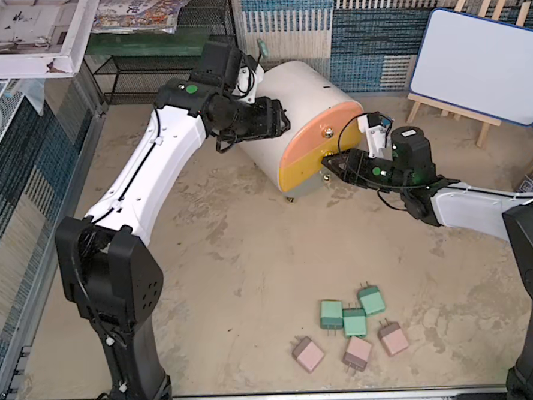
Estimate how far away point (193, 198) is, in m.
1.034
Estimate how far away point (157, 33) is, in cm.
83.1
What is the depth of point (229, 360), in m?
0.820
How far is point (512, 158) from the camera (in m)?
1.103
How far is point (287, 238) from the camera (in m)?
0.982
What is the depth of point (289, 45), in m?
1.153
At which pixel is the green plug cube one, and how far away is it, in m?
(372, 302), 0.865 m
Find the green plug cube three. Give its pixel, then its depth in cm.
(354, 318), 84.6 cm
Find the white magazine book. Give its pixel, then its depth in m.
(32, 21), 0.762 m
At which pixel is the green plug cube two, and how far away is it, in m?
(331, 316), 0.843 m
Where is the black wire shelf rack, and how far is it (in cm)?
(122, 67), 117.0 cm
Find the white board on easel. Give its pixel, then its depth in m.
(506, 72), 0.989 m
